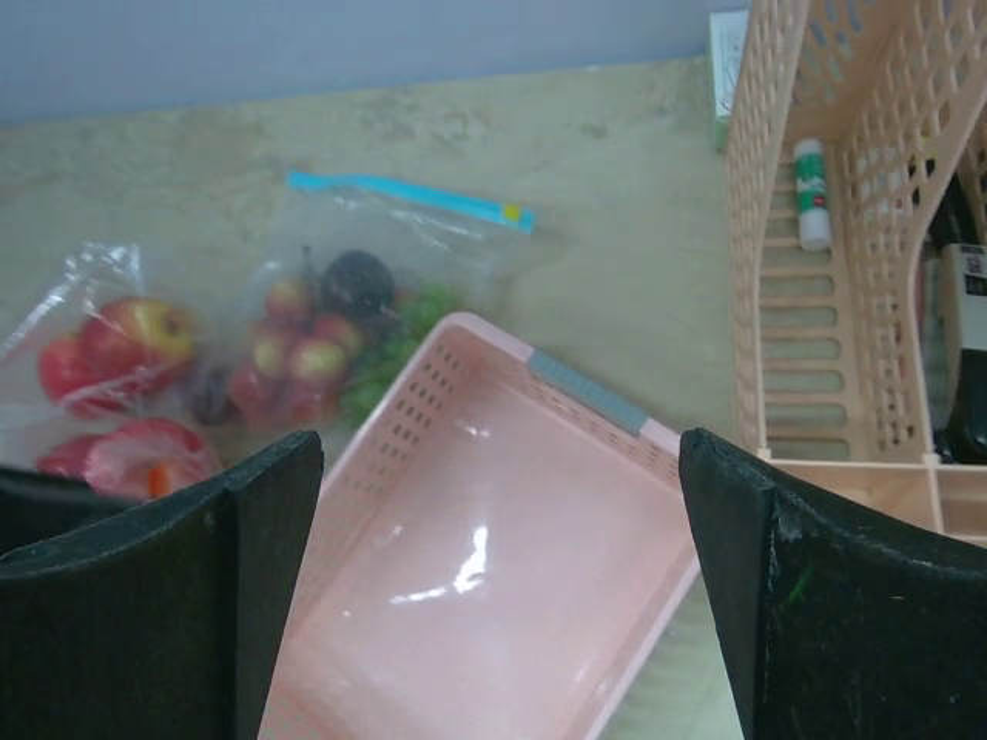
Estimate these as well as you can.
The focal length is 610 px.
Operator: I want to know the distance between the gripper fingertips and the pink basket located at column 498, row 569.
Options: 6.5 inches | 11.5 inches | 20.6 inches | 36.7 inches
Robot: 11.5 inches
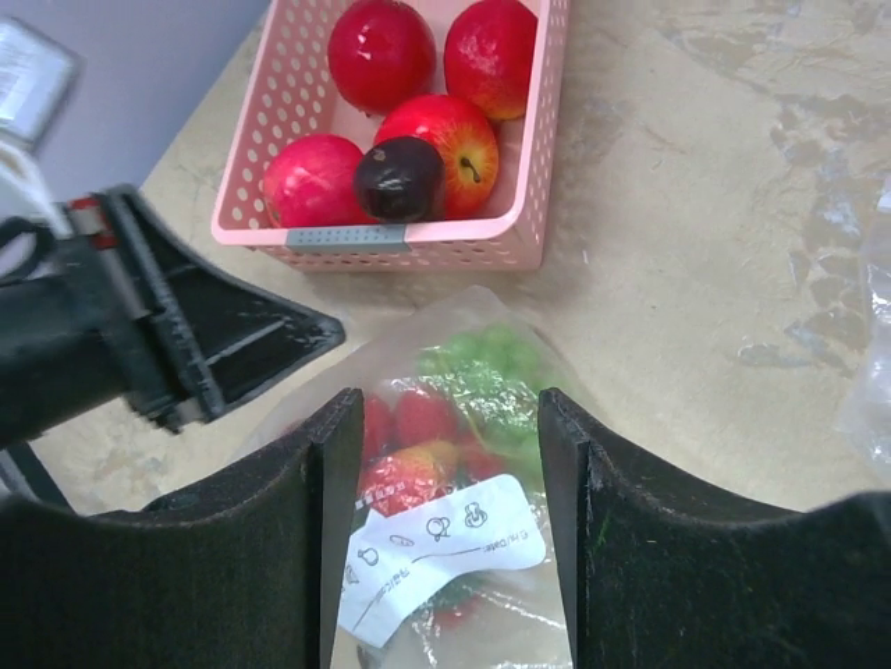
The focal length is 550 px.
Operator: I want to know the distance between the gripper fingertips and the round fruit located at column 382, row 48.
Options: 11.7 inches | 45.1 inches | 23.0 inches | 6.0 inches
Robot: 11.7 inches
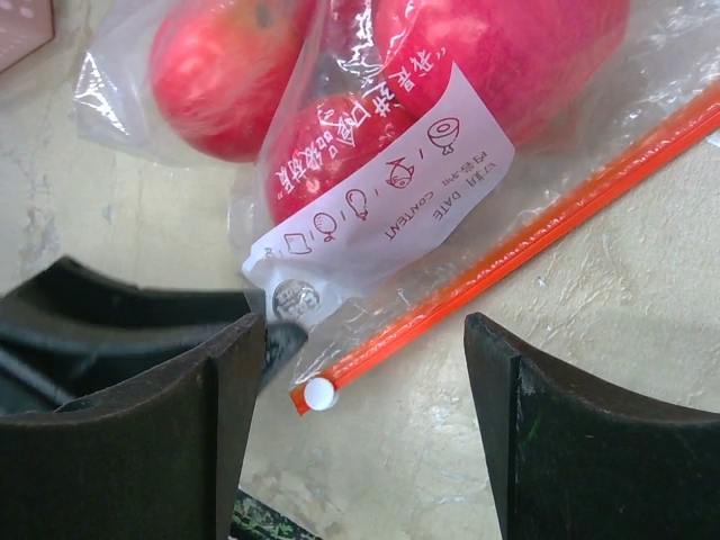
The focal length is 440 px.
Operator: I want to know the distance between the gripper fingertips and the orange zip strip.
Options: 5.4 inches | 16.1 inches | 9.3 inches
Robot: 5.4 inches
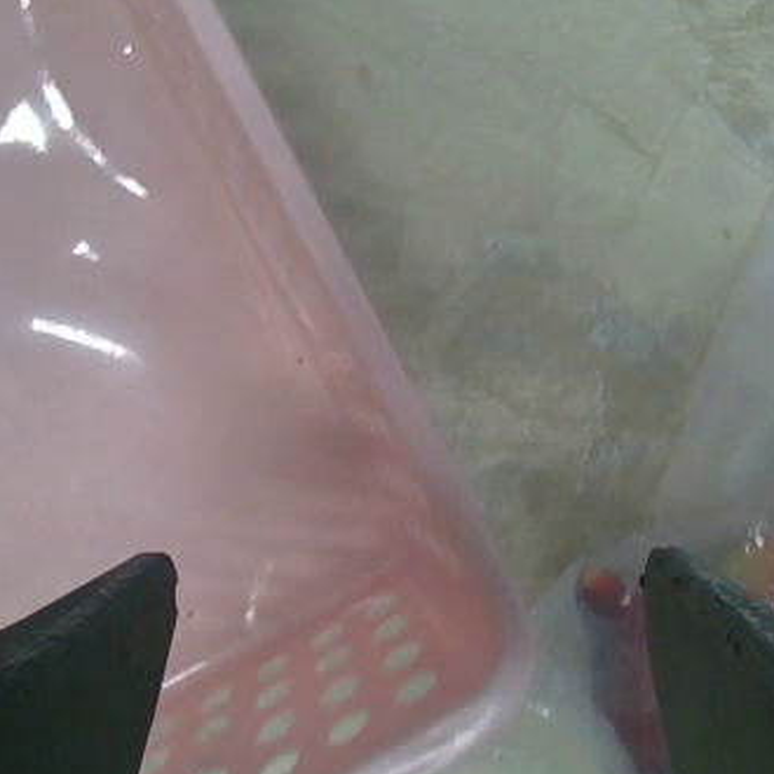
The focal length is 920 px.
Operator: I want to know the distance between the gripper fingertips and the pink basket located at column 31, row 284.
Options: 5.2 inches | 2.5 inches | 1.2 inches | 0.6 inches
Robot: 5.2 inches
